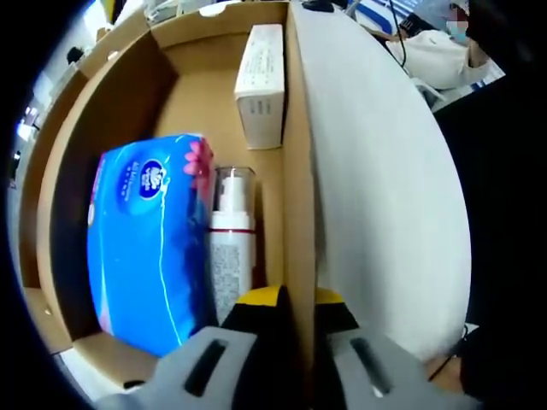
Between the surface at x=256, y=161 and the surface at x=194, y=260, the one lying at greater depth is the surface at x=256, y=161.
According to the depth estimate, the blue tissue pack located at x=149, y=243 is 2.7 in from the camera.
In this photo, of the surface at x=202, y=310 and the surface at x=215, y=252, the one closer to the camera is the surface at x=202, y=310.
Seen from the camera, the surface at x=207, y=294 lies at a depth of 3.4 in.
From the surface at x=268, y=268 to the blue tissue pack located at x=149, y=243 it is 3.3 in.
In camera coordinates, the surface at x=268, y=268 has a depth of 5.0 in.
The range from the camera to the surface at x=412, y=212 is 5.8 in.
